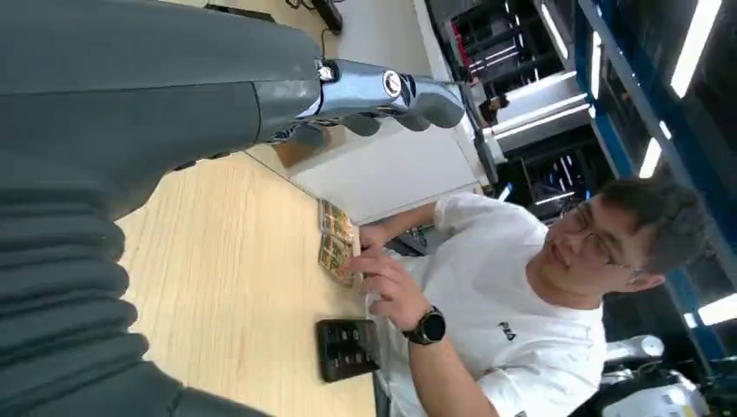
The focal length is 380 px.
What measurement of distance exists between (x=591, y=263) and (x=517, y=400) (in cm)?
24.5

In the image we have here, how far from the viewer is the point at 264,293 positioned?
1.399ft

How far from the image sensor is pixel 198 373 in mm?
321

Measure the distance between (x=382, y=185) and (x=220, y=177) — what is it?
24.7 cm

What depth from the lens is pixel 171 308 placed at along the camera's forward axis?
0.32m

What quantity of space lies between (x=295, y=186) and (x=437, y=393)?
0.36 meters

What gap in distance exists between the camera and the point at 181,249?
341 millimetres

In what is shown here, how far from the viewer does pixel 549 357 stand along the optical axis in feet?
2.10

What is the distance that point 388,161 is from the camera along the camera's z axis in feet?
1.72

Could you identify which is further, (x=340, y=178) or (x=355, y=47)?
(x=355, y=47)

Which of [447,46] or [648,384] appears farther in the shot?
[648,384]

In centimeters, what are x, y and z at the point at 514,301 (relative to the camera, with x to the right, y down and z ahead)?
(28.0, 17.3, 71.3)

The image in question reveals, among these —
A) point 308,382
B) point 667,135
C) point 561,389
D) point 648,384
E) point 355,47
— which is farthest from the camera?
point 667,135

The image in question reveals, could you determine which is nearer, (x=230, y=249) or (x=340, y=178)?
(x=230, y=249)

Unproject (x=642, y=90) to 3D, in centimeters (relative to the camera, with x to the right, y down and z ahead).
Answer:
(296.3, -128.9, 401.6)

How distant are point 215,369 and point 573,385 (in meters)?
0.57

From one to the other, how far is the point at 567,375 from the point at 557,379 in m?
0.02

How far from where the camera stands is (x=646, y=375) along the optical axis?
5.415 ft

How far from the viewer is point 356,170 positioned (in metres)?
0.54

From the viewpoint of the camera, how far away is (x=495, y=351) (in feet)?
2.24

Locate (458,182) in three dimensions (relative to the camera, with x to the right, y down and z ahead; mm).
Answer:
(140, -44, 582)

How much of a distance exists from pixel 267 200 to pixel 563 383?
556 mm

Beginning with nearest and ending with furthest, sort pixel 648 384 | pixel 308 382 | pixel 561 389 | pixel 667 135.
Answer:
pixel 308 382 < pixel 561 389 < pixel 648 384 < pixel 667 135
